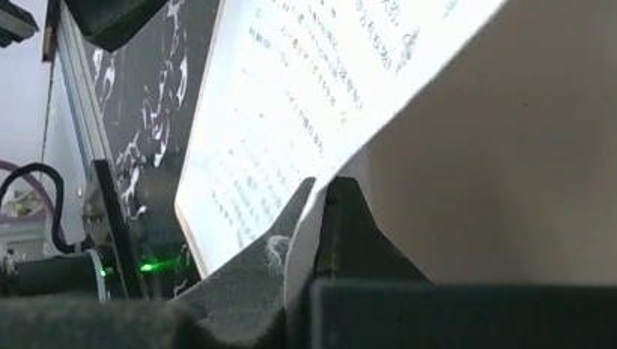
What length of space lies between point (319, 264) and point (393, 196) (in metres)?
0.080

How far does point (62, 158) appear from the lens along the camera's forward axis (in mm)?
631

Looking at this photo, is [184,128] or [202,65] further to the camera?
[184,128]

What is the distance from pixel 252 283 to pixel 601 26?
0.253 ft

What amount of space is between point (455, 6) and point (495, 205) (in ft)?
0.148

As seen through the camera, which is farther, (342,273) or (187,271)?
(187,271)

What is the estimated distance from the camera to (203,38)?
0.294 metres

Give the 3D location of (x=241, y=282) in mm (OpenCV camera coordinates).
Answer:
(-8, 14, 86)

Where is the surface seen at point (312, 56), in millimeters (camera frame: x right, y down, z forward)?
(1, -37, 200)

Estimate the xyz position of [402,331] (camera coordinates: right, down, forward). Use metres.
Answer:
(0.005, 0.008, 0.033)

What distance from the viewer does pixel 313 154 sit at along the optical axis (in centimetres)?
20.4

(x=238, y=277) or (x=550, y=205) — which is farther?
(x=550, y=205)

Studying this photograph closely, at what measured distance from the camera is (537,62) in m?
0.125

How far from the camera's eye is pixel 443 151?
15.2 cm

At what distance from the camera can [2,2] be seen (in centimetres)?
23.2

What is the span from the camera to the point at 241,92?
0.251m

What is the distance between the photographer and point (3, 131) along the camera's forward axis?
713 millimetres

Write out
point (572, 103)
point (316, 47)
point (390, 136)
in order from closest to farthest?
point (572, 103) < point (390, 136) < point (316, 47)

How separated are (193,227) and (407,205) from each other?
0.166 m

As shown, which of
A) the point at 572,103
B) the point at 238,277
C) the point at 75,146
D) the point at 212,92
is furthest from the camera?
the point at 75,146

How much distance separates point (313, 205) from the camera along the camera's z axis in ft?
0.397

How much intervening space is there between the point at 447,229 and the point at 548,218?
0.031 metres
